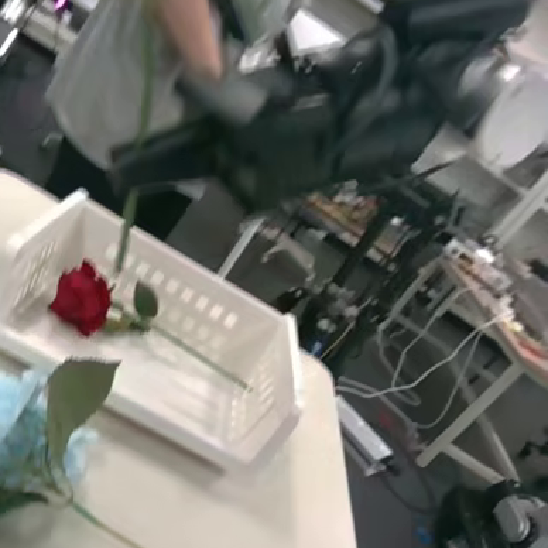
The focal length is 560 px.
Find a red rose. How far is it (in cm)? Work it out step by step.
Position in the image: (82, 298)
Opposite edges: (61, 278), (105, 317)
Apparent span = sqrt((105 - 61)^2 + (317 - 278)^2) = 59 px
Physical span ≈ 7.2 cm
Distance from the camera = focal length * physical span / apparent span = 560 * 7.2 / 59 = 68.3 cm
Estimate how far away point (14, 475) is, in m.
0.438
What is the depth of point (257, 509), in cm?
62.9
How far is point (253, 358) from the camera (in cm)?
83.2
